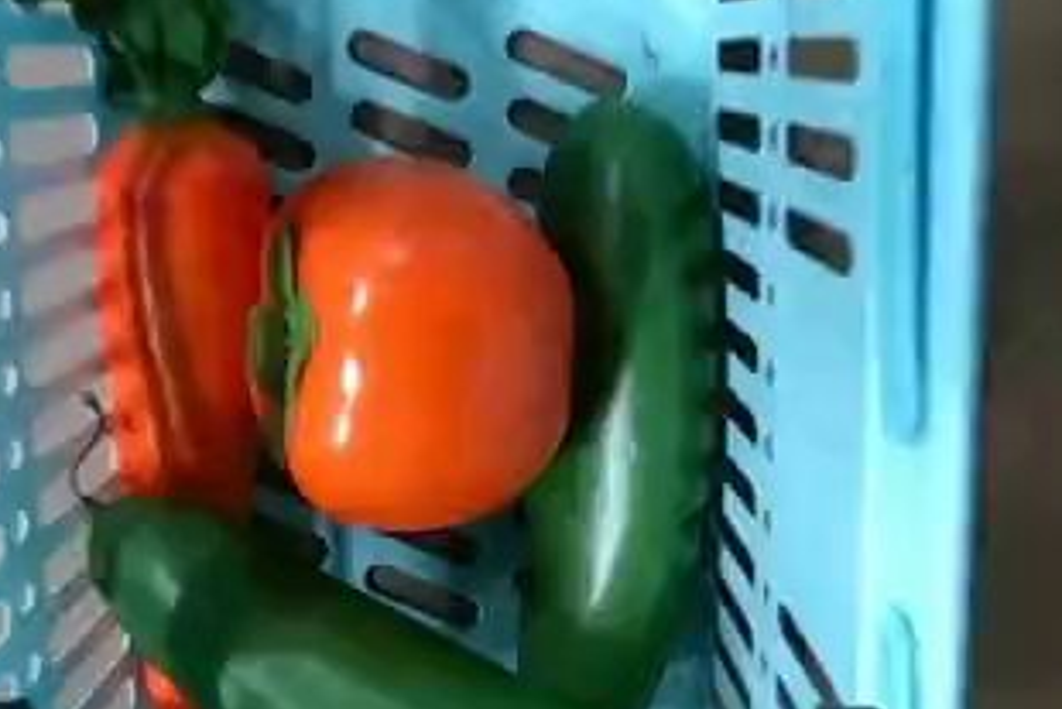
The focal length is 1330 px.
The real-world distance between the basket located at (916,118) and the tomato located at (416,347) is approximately twelve centimetres.
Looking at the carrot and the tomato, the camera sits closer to the tomato.
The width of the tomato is seven centimetres.
